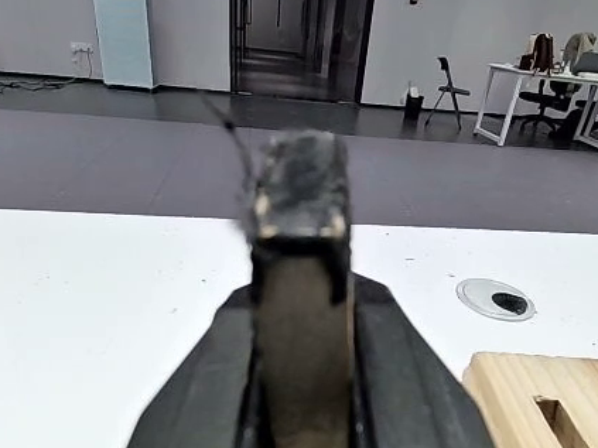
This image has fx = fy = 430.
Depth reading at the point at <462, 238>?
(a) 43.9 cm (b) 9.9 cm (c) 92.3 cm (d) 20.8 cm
(a) 43.9 cm

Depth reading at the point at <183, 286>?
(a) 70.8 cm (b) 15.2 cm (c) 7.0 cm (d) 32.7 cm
(d) 32.7 cm

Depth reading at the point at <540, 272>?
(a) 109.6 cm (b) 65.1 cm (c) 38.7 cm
(c) 38.7 cm

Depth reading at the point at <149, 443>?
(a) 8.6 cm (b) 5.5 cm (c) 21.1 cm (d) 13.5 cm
(b) 5.5 cm

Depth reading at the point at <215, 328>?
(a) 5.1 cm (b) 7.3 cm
(b) 7.3 cm

